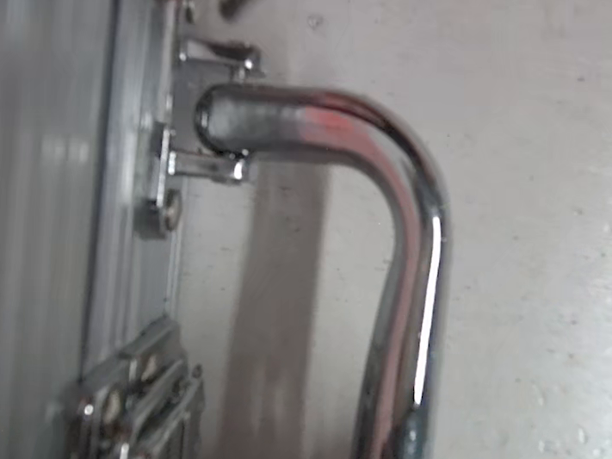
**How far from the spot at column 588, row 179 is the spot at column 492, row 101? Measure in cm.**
2.3cm

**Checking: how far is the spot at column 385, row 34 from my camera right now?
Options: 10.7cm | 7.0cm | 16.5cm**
10.7cm

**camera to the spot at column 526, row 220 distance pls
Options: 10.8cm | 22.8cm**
10.8cm

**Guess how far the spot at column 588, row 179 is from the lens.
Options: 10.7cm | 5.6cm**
10.7cm

